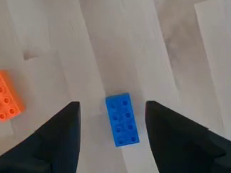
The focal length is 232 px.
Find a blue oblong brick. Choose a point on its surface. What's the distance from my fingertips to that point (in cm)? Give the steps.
Where the fingertips would meet: pixel (112, 113), depth ~ 10.9 cm
Blue oblong brick: pixel (121, 119), depth ~ 29.8 cm
Ahead = object depth - fingertip depth = 29.8 - 10.9 = 18.9 cm
Right of the fingertips ~ 3.1 cm
Down from the fingertips ~ 4.0 cm
Total distance = sqrt(ahead**2 + right**2 + down**2) = sqrt(18.9**2 + 3.1**2 + 4.0**2) = 19.6 cm
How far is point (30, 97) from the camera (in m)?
0.325
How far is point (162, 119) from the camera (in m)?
0.086
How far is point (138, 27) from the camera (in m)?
0.304
